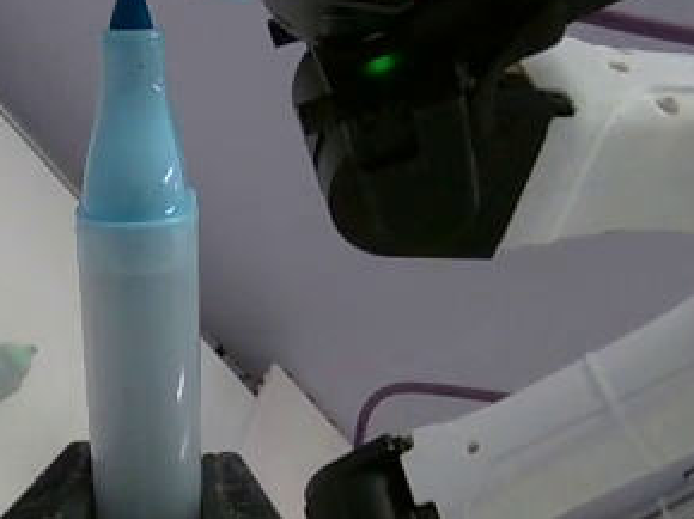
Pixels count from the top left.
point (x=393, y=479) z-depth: 47.3 cm
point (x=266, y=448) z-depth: 69.2 cm
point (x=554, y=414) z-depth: 45.2 cm
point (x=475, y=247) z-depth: 32.2 cm
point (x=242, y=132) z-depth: 73.7 cm
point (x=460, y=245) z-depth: 31.8 cm
